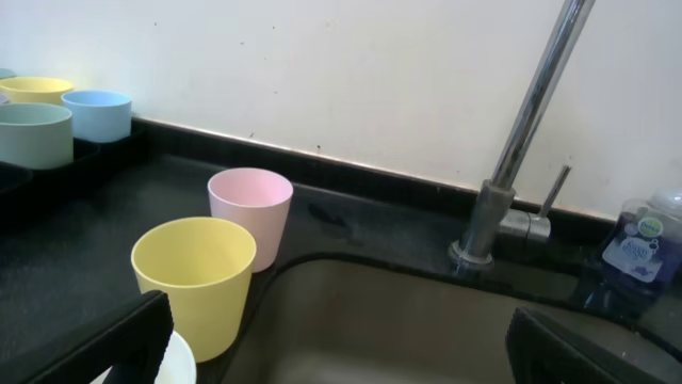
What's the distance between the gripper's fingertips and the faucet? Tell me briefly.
Around 0.333 metres to the faucet.
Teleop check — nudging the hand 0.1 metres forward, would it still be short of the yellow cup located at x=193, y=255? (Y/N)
Y
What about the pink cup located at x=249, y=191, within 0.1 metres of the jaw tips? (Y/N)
N
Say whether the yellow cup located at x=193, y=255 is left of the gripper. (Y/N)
Y
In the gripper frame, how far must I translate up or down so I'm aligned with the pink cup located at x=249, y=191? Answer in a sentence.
The gripper's vertical error to the pink cup located at x=249, y=191, expressed in its own frame, is 0.084 metres down.
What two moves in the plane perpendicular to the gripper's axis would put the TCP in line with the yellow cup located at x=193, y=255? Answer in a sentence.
Shift 0.116 metres to the left and 0.091 metres down.
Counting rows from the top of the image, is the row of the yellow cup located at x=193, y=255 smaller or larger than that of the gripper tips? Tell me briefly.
The row number is smaller for the yellow cup located at x=193, y=255.
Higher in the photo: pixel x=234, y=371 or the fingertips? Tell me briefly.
The fingertips are higher in the photo.
